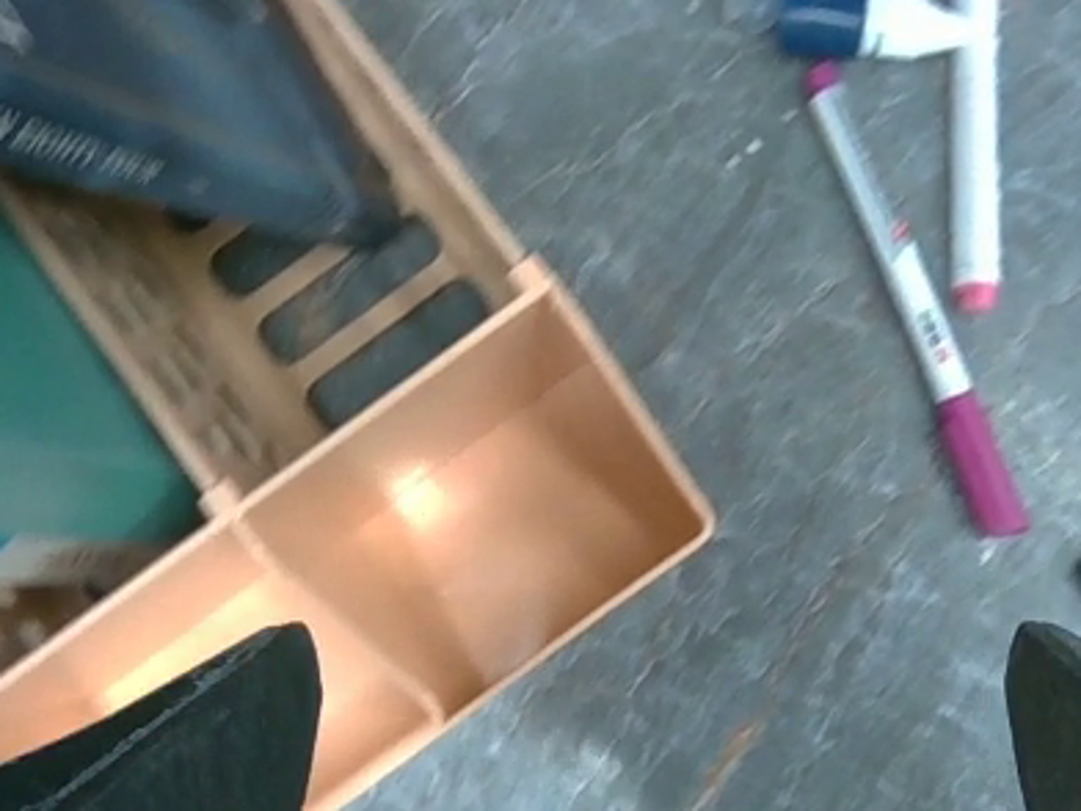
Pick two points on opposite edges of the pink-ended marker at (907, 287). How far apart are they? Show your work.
Physical size ≈ 14.0 cm
Edge pixels: (819, 65), (1006, 534)
Size in pixels = √((1006 − 819)² + (534 − 65)²) = 505 px
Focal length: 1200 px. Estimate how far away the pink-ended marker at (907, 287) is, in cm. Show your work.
Depth = focal length × physical size ÷ size in pixels = 1200 × 14.0 ÷ 505 = 33.3 cm
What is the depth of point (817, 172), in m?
0.340
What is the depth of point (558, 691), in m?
0.333
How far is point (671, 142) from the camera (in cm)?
34.1
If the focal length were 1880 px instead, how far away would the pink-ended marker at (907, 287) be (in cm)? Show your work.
Depth = focal length × physical size ÷ size in pixels = 1880 × 14.0 ÷ 505 = 52.1 cm
